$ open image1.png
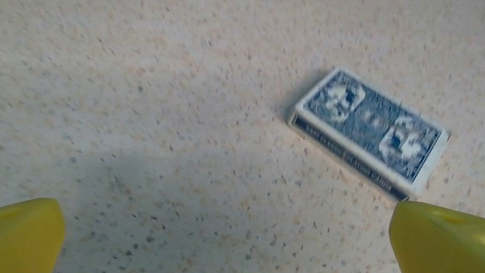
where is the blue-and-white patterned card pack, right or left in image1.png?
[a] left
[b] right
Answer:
b
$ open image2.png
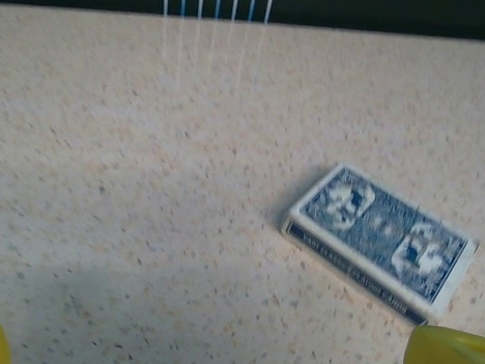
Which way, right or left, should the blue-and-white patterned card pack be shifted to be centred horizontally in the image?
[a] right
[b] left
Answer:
b
